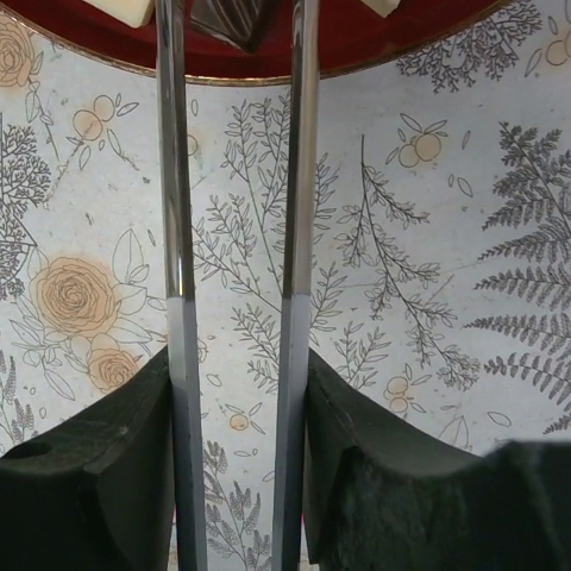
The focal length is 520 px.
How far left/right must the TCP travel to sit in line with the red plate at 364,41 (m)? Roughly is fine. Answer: Around 0.04 meters right.
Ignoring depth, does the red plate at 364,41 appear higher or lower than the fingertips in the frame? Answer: In the frame, the red plate at 364,41 appears higher than the fingertips.
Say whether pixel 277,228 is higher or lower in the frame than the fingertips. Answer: Pixel 277,228 is higher in the frame.
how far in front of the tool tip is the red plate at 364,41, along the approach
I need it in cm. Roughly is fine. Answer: 9 centimeters in the pointing direction.
